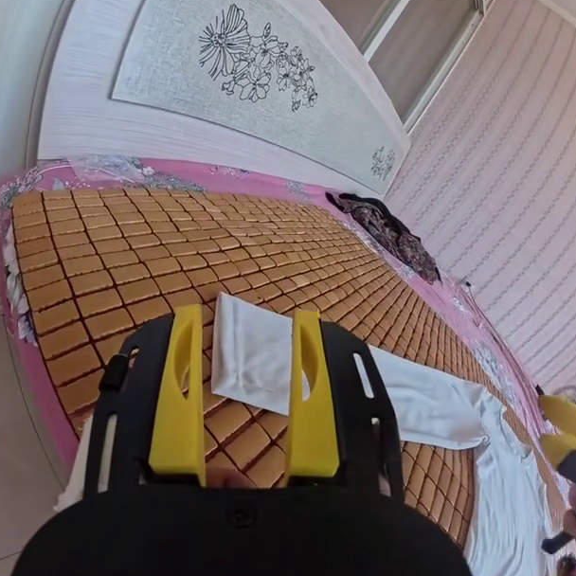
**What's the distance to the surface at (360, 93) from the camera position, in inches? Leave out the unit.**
37.4

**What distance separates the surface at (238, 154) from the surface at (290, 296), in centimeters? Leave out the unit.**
53.5

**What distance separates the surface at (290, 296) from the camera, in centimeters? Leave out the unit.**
43.3

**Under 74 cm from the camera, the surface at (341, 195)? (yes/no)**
no

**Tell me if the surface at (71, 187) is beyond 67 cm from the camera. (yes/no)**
no

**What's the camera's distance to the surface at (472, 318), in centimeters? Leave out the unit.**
124.1

